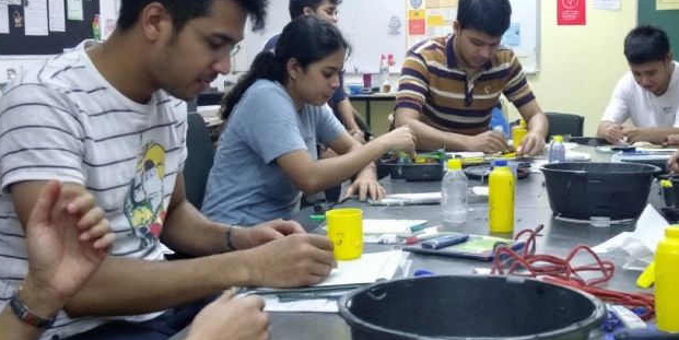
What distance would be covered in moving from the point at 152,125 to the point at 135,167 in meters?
0.11

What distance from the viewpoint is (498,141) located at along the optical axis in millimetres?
3030

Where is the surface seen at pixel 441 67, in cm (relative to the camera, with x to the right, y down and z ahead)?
(42, -43, 337)

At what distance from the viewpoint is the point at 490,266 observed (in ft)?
4.72

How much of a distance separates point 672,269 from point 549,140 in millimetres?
2838

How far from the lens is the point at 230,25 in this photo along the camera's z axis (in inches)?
66.8

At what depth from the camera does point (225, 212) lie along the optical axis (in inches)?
93.2

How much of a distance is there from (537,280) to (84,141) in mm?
922

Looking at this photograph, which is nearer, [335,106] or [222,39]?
[222,39]

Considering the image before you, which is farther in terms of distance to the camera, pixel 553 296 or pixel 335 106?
pixel 335 106

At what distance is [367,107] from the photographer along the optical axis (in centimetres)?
532

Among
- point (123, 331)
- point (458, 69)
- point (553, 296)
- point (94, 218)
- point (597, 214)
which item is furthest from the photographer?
point (458, 69)

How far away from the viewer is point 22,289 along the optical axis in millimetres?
1180

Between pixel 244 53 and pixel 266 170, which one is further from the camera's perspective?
pixel 244 53

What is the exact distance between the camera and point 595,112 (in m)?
5.15

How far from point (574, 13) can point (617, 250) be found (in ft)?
12.5

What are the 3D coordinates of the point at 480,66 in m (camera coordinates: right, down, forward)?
(0.58, -0.43, 3.36)

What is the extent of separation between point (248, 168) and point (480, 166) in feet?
2.40

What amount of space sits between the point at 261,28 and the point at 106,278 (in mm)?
654

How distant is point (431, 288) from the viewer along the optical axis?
0.96 metres

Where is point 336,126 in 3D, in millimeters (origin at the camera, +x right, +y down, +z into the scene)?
(-10, -153, 2886)

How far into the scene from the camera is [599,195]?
5.80ft

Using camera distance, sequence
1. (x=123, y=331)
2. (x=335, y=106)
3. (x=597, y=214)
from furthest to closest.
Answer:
(x=335, y=106), (x=597, y=214), (x=123, y=331)
